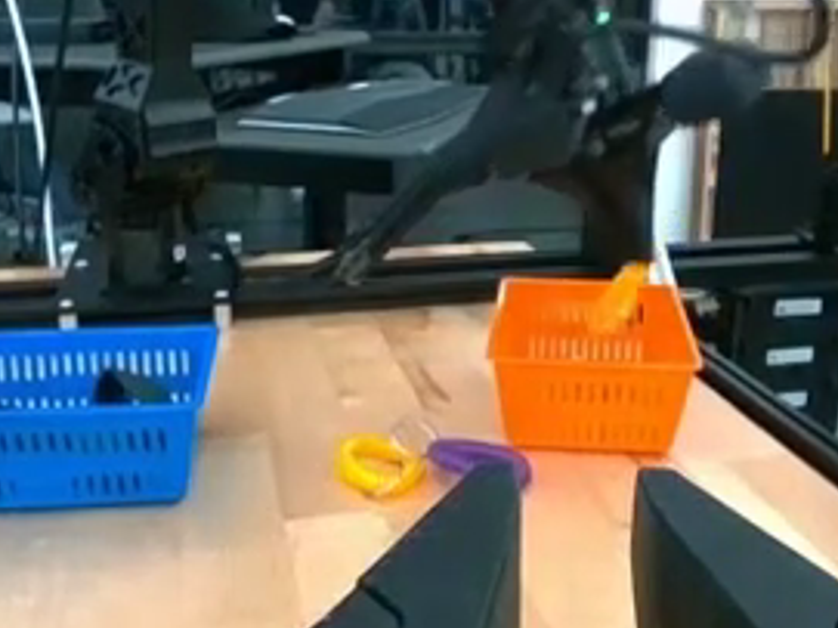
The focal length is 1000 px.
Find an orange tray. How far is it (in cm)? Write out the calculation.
Pixel: (592, 385)
Edges: (491, 361), (695, 370)
Span in the image = √((695 - 491)² + (370 - 361)²) = 204 px
True span ≈ 10.6 cm
Depth = focal length × true span / span in the image = 1000 × 10.6 / 204 = 52.0 cm
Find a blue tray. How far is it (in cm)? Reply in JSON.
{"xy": [54, 450], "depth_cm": 45.5}
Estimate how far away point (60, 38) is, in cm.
102.5
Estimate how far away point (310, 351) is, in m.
0.661
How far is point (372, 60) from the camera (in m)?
1.513
